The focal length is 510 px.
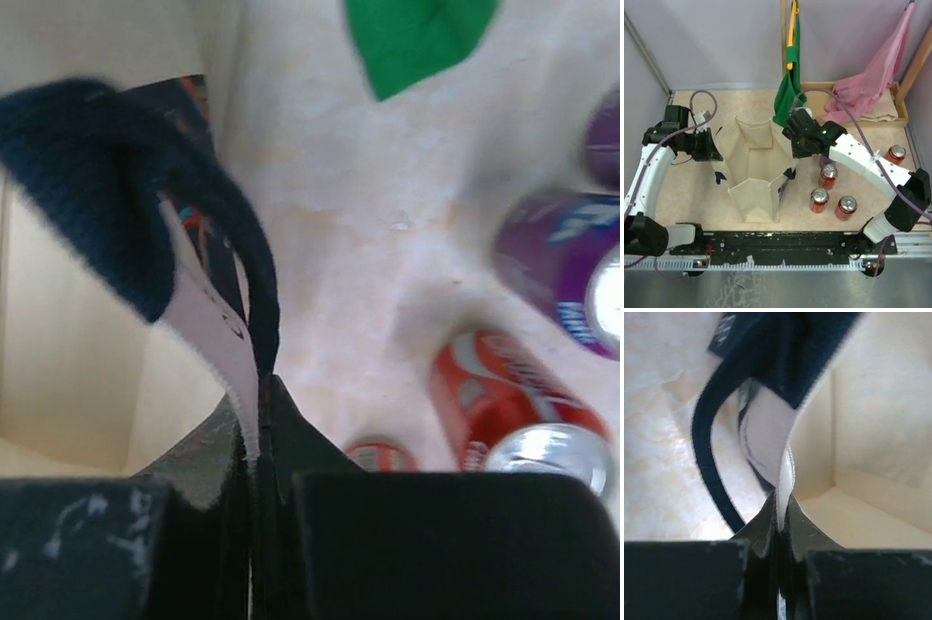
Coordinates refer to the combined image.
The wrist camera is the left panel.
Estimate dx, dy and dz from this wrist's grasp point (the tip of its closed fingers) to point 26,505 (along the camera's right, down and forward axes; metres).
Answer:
(-0.004, -0.009, -0.117)

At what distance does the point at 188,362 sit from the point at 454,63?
0.232m

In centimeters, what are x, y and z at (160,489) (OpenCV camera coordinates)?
(-1.0, 1.2, 3.3)

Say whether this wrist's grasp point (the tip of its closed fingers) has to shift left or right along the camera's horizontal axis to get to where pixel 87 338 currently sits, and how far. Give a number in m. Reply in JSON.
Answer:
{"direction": "left", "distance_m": 0.135}

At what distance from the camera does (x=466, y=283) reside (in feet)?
1.027

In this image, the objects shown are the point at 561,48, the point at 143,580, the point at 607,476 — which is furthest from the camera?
the point at 561,48

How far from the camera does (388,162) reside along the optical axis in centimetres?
29.8

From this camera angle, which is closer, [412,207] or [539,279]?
[539,279]

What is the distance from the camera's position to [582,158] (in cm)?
28.8

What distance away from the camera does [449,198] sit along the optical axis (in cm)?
30.1

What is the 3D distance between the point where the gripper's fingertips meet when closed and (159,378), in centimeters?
20.7

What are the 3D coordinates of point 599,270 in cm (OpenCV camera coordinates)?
(10.8, -1.5, 19.5)

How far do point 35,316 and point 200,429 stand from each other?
282 millimetres

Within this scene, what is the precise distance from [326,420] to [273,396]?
0.229 metres

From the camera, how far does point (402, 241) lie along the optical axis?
30.9 centimetres

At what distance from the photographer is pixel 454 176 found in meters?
0.298

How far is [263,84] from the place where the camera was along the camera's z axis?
0.291 metres

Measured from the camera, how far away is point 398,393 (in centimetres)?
33.4

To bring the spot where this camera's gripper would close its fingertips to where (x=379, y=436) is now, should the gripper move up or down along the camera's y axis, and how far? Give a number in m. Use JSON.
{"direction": "down", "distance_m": 0.063}

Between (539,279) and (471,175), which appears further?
(471,175)

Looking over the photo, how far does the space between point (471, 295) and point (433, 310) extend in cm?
2.4

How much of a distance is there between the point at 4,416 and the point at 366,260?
0.927 ft

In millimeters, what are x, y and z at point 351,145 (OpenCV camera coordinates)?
(24, -96, 297)

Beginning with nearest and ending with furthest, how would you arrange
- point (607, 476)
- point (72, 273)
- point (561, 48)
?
point (607, 476) → point (561, 48) → point (72, 273)

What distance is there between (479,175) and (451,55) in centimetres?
6.7

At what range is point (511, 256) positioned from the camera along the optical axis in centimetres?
27.1
